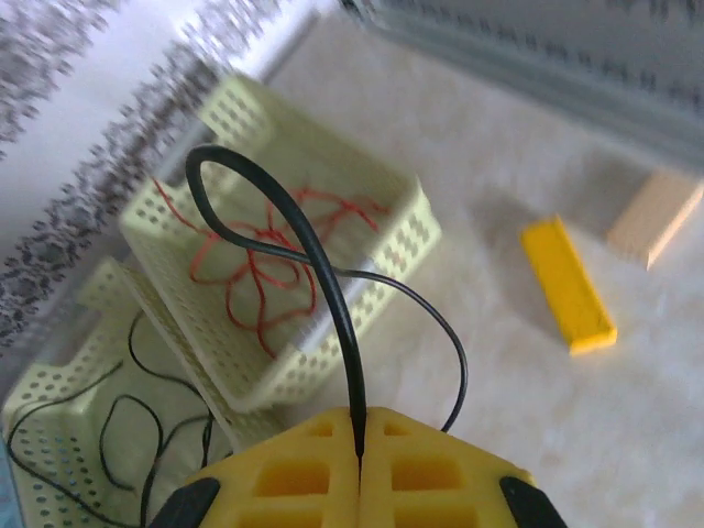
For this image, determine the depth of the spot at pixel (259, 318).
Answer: around 16.6 in
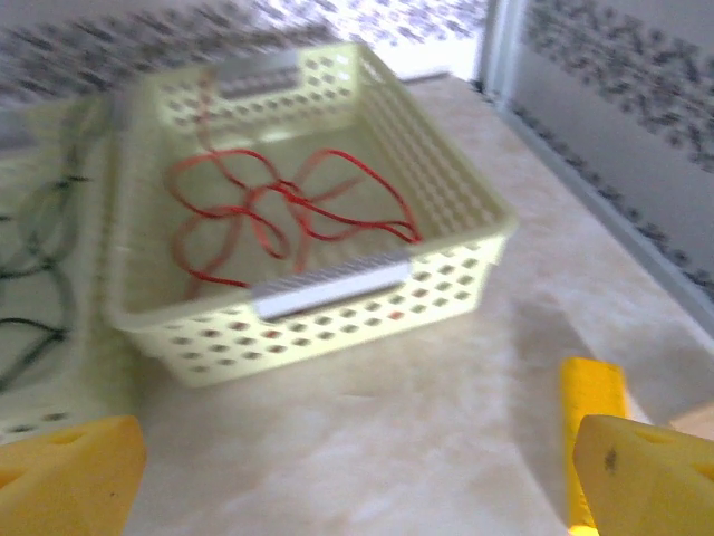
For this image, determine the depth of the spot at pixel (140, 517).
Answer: around 8.6 in
